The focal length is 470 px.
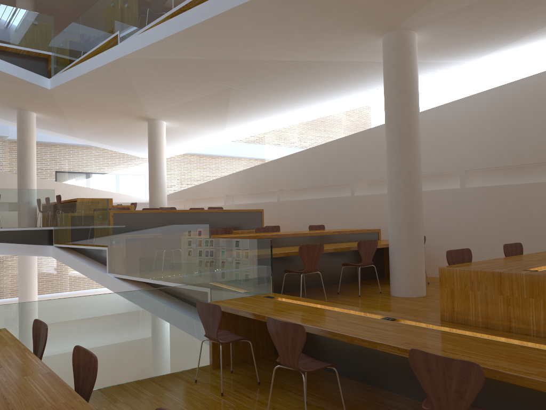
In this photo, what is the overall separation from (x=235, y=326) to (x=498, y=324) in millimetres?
2347

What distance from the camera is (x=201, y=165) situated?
44.2 ft

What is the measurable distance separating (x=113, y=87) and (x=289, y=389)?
23.6 feet

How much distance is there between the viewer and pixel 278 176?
1057cm

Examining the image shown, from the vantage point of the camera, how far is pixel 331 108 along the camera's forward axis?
9455 mm

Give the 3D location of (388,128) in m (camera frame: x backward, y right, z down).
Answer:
(-5.88, 1.44, -0.95)

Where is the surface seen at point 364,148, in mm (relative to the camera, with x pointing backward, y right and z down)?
(-8631, 1669, -1037)

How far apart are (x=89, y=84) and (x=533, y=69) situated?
295 inches

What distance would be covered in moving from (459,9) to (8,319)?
17.4 ft

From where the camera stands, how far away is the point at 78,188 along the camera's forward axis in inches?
561

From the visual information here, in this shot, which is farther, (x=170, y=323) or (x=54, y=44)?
(x=54, y=44)

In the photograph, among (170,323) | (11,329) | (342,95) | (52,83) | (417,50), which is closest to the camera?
(11,329)

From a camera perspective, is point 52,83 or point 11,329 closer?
point 11,329

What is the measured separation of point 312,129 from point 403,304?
5367 millimetres

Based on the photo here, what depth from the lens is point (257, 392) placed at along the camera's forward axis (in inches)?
146

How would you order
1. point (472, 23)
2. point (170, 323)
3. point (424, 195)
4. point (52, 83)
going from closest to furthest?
point (170, 323), point (472, 23), point (424, 195), point (52, 83)

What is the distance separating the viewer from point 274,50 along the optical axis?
6.72 meters

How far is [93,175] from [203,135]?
14.6 feet

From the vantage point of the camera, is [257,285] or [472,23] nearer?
[257,285]

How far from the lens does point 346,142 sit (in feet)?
29.5

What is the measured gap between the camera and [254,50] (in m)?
6.77

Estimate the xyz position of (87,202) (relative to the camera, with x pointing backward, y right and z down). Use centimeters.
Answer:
(-836, -329, -5)

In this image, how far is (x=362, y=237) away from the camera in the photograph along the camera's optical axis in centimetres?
741
